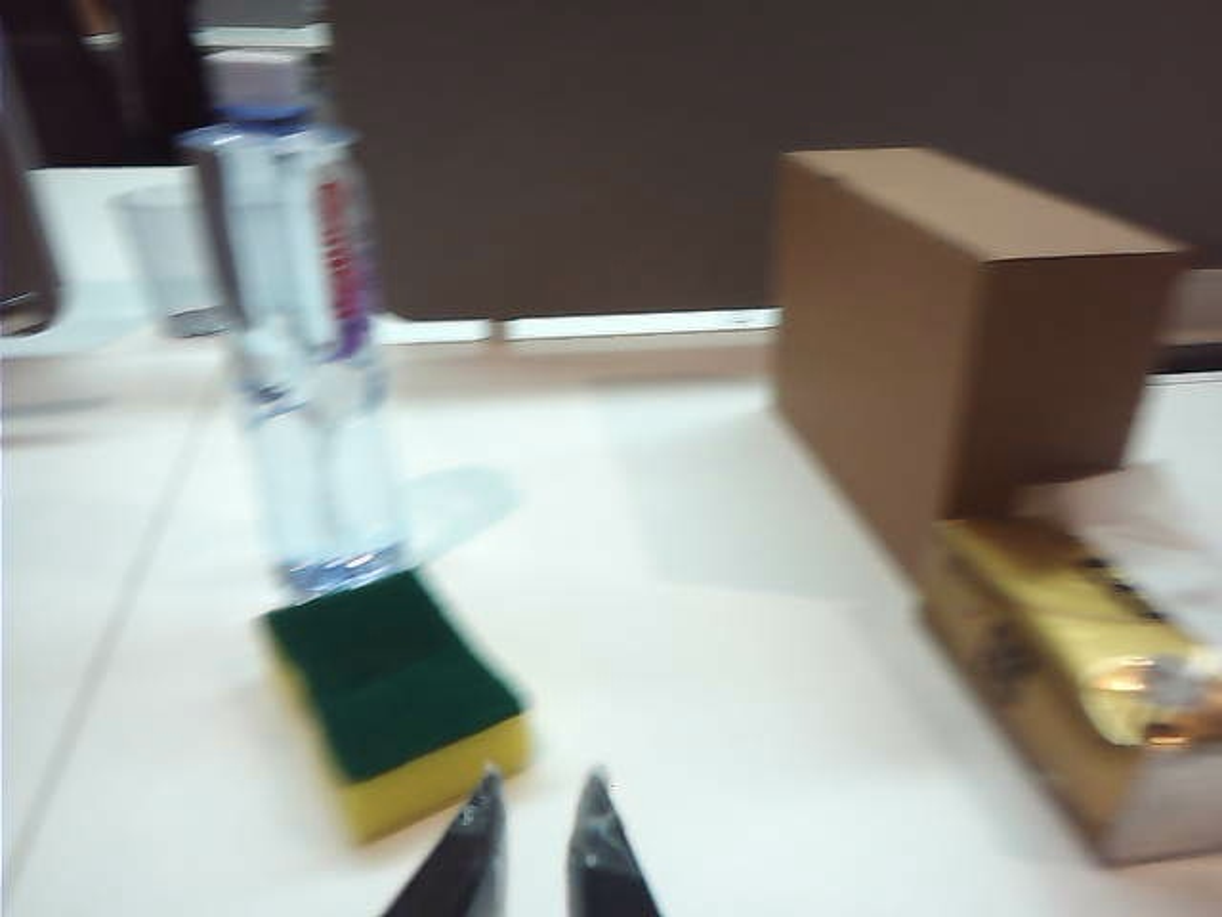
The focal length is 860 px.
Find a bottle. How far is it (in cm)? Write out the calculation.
Position in the image: (287, 218)
Opposite edges: (230, 333), (375, 299)
Size in pixels = √((375 − 230)² + (333 − 299)²) = 149 px
True size ≈ 5.8 cm
Distance = focal length × true size / size in pixels = 860 × 5.8 / 149 = 33.5 cm
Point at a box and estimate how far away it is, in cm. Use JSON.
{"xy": [974, 316], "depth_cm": 35.1}
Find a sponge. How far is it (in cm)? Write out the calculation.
Position in the image: (405, 705)
Opposite edges: (318, 727), (477, 657)
Size in pixels = √((477 − 318)² + (727 − 657)²) = 174 px
True size ≈ 6.2 cm
Distance = focal length × true size / size in pixels = 860 × 6.2 / 174 = 30.6 cm
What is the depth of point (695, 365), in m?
0.68
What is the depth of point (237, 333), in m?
0.35
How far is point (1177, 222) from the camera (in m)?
0.79
